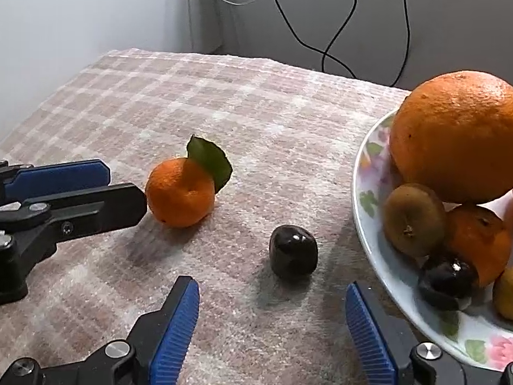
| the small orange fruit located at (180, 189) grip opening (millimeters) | 35 |
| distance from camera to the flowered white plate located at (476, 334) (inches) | 4.1 |
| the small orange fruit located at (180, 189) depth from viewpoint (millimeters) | 162 |
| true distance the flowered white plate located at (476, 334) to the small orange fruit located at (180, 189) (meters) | 0.149 |
